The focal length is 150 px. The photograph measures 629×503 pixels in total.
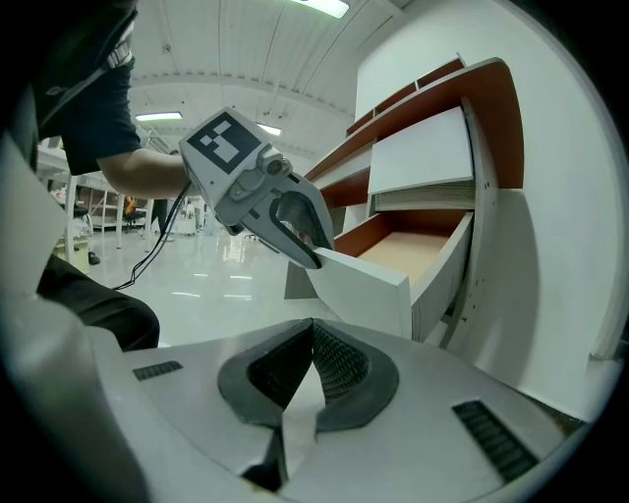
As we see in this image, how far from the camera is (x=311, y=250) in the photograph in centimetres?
16.8

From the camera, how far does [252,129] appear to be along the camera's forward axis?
12.0 centimetres

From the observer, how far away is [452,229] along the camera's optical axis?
21.4cm

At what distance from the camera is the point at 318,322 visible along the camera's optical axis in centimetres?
10.0

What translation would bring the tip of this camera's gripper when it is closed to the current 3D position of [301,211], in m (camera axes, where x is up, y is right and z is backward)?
(0.101, -0.011, -0.082)

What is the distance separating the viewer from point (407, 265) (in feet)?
0.702

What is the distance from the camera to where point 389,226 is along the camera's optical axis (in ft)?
1.043

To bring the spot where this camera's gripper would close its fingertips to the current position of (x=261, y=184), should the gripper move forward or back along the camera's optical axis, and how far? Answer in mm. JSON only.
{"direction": "forward", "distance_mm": 39}

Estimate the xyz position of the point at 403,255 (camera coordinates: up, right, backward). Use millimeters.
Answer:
(-13, 154, -237)

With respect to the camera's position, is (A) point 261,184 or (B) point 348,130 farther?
(B) point 348,130

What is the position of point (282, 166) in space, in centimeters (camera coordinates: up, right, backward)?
(8.9, -3.5, -14.7)

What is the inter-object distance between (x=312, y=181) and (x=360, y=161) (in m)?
0.354

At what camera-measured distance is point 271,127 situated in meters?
2.389

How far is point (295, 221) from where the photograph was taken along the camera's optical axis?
197 millimetres

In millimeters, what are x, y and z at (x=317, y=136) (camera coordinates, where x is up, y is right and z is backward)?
(2662, 67, -3016)

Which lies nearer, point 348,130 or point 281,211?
point 281,211

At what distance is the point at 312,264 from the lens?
0.541ft

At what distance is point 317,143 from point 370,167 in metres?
3.923

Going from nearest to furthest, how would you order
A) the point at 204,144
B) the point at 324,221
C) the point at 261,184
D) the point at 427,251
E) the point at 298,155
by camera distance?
the point at 204,144, the point at 261,184, the point at 324,221, the point at 427,251, the point at 298,155

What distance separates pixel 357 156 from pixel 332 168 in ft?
0.458

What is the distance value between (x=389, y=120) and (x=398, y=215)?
204 millimetres

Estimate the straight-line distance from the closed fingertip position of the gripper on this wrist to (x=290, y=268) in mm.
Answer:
807

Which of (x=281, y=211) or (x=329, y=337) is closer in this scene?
(x=329, y=337)

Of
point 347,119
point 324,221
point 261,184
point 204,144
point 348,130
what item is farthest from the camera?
point 347,119

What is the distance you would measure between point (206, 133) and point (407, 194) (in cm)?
30.2

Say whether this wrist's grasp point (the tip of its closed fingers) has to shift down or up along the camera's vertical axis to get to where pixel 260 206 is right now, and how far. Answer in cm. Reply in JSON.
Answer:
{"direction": "up", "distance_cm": 9.8}

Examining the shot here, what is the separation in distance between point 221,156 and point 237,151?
0.051ft
